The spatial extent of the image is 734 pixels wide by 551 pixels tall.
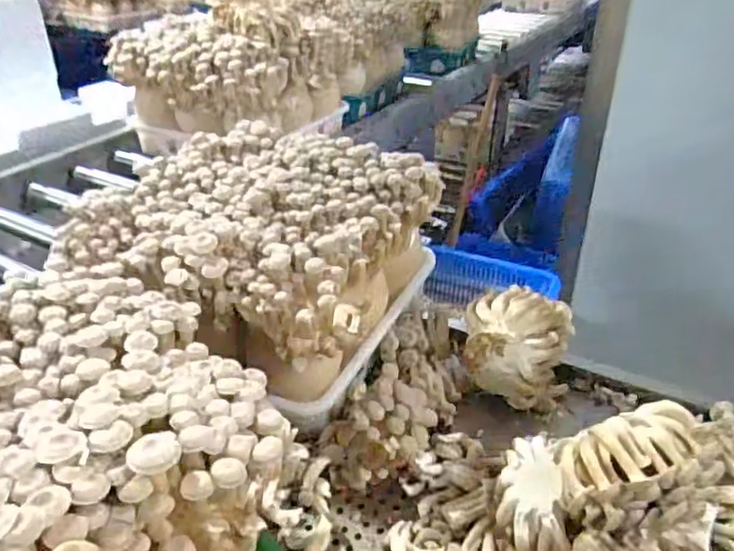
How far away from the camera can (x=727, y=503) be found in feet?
2.35

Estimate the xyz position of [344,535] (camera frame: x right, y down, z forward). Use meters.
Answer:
(-0.028, 0.324, 0.768)

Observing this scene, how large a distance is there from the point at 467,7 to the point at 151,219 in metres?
2.04

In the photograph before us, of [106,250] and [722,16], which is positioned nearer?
[106,250]

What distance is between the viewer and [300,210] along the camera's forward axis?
0.90 metres

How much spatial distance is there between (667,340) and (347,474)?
1129 millimetres

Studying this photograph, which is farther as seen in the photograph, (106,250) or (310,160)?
(310,160)

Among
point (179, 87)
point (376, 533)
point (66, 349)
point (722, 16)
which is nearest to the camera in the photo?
point (66, 349)

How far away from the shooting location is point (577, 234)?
1786mm

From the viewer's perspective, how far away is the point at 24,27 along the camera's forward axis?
2.46m

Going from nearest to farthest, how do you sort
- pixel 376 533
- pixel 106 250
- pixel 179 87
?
pixel 376 533 → pixel 106 250 → pixel 179 87

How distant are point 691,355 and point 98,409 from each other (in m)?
1.48

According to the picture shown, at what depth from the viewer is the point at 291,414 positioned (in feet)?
2.90

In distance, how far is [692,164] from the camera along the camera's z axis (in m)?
1.46

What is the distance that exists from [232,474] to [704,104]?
1.37 meters

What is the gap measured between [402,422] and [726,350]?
1033mm

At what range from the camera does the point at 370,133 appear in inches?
77.92

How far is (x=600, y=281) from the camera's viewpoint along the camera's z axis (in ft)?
5.76

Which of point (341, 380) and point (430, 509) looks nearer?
point (430, 509)

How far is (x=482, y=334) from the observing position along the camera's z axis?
931 mm

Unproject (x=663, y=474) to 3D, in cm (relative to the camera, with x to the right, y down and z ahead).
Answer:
(30.4, 20.4, 63.2)

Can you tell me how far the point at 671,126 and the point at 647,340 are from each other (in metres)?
0.57

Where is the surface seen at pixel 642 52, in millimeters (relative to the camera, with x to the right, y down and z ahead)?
(658, -535, 1477)
